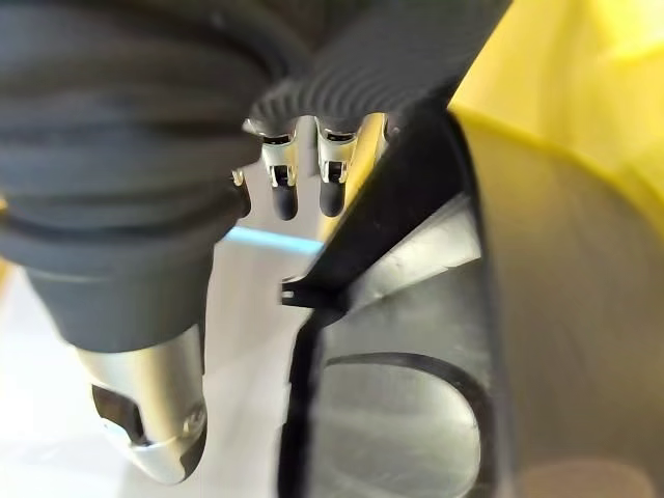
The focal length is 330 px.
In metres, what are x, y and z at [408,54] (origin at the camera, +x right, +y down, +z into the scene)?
(0.018, -0.040, 0.063)

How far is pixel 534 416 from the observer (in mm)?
74

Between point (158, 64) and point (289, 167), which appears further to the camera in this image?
point (289, 167)

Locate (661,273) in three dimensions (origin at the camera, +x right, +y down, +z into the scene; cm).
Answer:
(13.7, 0.3, 12.9)

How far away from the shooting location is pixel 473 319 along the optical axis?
0.489 feet

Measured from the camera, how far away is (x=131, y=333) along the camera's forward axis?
7.1cm

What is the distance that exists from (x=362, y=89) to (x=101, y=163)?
0.05 m

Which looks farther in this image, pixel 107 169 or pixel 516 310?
pixel 516 310

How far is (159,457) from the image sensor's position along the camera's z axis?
9.7cm

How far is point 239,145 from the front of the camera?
58 mm

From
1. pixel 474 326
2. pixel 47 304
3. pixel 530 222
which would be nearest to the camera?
pixel 47 304

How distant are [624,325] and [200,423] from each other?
136mm

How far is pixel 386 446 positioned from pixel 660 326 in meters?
0.13

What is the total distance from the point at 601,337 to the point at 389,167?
0.294 ft

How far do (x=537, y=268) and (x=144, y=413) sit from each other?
0.385ft

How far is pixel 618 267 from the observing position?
11.6 centimetres

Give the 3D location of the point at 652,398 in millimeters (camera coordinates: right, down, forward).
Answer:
(97, 39, 93)

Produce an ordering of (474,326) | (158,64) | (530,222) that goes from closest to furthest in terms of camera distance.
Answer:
(158,64), (530,222), (474,326)

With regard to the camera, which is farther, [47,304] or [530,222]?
[530,222]

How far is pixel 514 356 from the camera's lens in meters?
0.08

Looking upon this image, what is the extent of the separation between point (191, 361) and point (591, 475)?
0.324 feet

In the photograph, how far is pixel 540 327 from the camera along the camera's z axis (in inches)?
3.42

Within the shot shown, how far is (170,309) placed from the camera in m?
0.07
